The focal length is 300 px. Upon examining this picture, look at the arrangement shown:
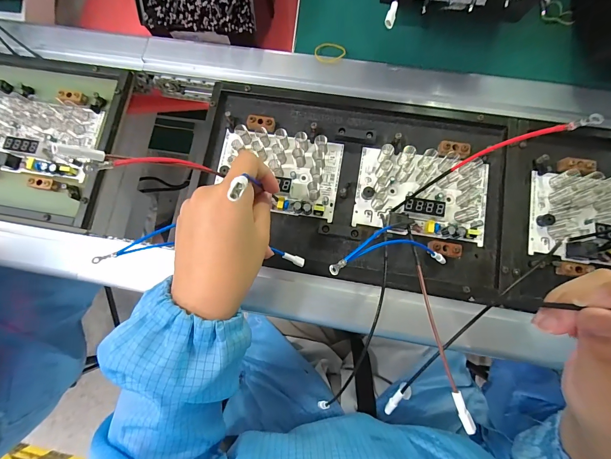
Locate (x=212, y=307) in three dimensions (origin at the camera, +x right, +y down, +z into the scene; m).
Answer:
(-0.064, 0.054, 0.205)

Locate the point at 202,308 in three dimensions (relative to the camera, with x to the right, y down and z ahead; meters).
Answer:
(-0.070, 0.054, 0.203)

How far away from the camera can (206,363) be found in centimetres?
20.2

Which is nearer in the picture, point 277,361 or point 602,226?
point 602,226

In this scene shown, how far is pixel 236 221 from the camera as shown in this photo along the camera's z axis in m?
0.204

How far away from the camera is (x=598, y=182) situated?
30.9 cm

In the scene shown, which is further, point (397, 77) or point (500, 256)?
point (397, 77)

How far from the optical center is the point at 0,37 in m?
0.370

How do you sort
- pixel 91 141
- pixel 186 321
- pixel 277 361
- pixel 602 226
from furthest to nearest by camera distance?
pixel 277 361 > pixel 91 141 > pixel 602 226 > pixel 186 321

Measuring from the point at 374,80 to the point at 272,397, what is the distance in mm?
430

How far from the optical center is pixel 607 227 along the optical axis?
0.950 ft

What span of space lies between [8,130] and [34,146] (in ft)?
0.155

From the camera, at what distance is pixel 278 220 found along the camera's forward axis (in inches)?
12.91

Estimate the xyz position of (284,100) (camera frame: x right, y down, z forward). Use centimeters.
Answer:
(-2.5, -15.4, 35.4)

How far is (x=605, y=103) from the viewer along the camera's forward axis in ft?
1.107

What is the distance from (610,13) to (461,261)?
27.9 cm

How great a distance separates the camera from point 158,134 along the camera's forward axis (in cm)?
58.1

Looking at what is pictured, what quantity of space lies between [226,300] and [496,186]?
0.302 m

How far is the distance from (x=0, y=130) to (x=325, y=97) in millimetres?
392

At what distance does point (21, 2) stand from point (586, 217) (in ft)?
2.425

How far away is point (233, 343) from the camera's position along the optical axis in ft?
0.677

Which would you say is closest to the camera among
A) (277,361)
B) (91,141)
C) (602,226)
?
(602,226)

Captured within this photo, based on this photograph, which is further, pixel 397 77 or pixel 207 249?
pixel 397 77
